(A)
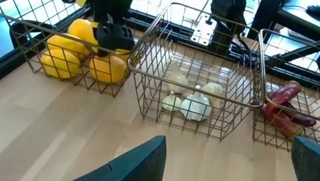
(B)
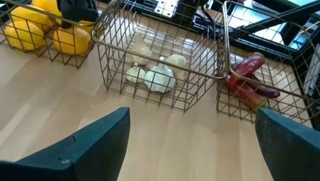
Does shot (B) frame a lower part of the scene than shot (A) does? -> yes
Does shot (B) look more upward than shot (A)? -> no
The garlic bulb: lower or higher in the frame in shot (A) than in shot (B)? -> lower
